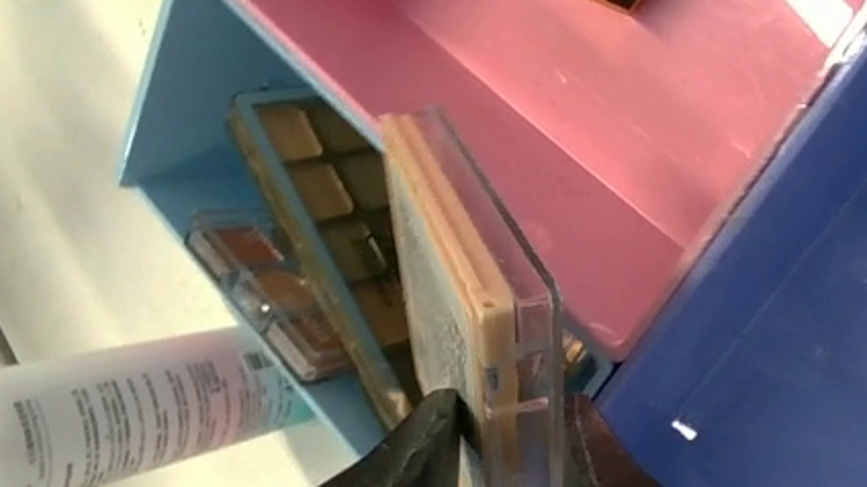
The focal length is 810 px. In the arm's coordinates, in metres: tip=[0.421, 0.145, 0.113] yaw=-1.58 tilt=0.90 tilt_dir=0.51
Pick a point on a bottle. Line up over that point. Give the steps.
Bottle: pixel (13, 438)
Spot straight below the gripper: (581, 385)
Error right in the picture ≈ -0.162 m
Error up in the picture ≈ -0.027 m
Picture right, in the arm's axes = (cos(yaw), sin(yaw)) = (cos(-1.58), sin(-1.58)) = (-0.009, -1.000)
Picture up, in the arm's axes = (-sin(yaw), cos(yaw)) = (1.000, -0.009)
Move = error right · picture right + error up · picture up = -0.162 · (-0.009, -1.000) + (-0.027) · (1.000, -0.009) = (-0.026, 0.162) m
Target = tip + move = (0.421, 0.145) + (-0.026, 0.162) = (0.395, 0.307) m
Distance to move = √((-0.026)² + 0.162²) = 0.164 m
Already lined up (within 0.02 m)? 0.164 ≥ 0.02, so no
